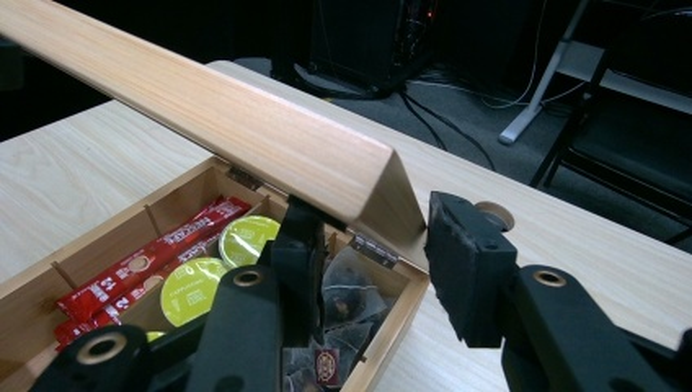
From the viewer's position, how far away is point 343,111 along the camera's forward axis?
1.826ft

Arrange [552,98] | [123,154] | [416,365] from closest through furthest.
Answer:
1. [416,365]
2. [123,154]
3. [552,98]

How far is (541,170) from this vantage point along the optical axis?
1.06 m

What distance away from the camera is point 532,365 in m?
0.07

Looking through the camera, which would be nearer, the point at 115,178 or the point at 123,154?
the point at 115,178

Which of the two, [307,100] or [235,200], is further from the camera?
[307,100]

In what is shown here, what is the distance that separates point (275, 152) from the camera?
72 mm

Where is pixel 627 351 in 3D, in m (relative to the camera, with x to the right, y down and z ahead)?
(0.040, 0.022, 0.050)

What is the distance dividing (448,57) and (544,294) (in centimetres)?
220.6

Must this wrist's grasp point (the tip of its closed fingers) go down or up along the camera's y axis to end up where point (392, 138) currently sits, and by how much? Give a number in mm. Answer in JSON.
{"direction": "up", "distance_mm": 90}

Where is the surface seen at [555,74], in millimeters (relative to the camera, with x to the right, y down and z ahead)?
(1071, -617, 1793)

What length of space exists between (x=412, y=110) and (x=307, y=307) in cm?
182.6

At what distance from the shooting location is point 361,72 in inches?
70.76

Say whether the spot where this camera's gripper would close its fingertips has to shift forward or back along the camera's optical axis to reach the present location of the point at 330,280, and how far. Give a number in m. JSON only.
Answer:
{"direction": "forward", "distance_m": 0.137}

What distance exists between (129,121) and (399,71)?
1545mm

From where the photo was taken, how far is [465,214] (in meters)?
0.09

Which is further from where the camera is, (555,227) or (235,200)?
(555,227)

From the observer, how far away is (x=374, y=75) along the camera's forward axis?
1780 mm

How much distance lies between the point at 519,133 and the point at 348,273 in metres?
1.70

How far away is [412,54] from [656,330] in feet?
6.13

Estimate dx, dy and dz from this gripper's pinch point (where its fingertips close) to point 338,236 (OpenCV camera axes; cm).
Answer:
(-1.4, 2.5, 16.6)

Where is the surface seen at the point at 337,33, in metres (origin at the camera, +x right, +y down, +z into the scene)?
(-0.041, -0.787, 1.718)

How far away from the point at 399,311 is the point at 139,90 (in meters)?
0.20

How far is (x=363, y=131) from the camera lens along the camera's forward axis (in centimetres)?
52.4

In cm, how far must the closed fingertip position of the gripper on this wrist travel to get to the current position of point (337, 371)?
13.8

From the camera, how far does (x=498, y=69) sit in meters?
1.66

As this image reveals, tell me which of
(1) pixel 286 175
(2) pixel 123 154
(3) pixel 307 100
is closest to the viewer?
(1) pixel 286 175
